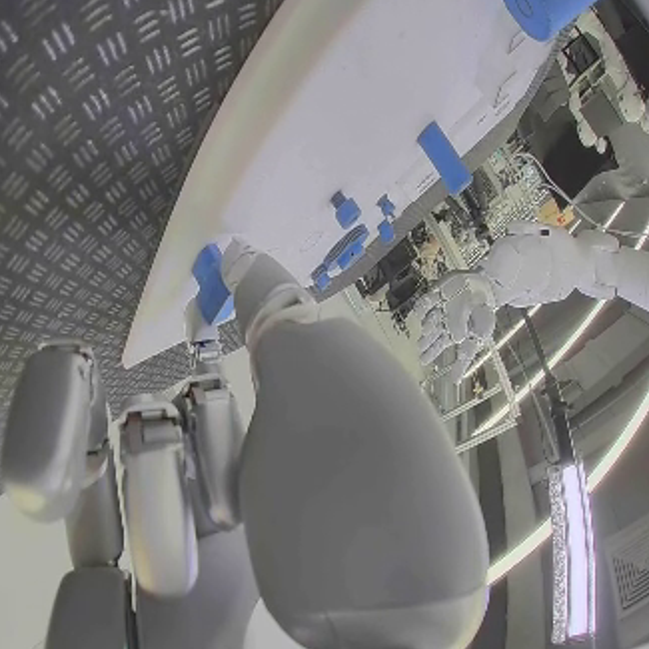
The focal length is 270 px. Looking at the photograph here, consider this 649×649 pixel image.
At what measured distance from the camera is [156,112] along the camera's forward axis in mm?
60

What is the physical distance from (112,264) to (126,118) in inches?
2.11

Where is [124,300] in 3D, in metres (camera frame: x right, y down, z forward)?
(-0.097, -0.012, 0.109)

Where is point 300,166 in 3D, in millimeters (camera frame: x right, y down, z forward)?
(-8, -52, 106)

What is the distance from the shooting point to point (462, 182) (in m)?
0.152

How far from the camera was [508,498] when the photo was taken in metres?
2.215

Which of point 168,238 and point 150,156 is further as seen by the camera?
point 168,238

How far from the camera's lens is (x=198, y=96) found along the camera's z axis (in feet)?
0.220

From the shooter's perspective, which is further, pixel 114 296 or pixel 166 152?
pixel 114 296

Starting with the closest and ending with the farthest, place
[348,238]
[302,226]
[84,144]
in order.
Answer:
[84,144] → [302,226] → [348,238]

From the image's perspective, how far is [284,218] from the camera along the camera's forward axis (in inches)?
5.81

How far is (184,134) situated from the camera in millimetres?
73

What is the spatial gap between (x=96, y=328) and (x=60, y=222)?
66 mm

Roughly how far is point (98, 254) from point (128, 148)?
0.124ft

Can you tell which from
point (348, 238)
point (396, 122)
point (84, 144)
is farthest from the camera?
point (348, 238)

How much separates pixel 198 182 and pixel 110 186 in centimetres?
3.1

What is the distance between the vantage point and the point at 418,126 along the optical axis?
0.467 ft

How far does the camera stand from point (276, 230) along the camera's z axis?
156 mm

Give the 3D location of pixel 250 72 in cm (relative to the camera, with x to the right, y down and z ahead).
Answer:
(-1.9, -6.2, 6.9)

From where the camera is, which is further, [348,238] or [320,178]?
[348,238]

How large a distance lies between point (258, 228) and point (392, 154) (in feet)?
0.296

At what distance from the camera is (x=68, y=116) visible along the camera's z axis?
40 mm
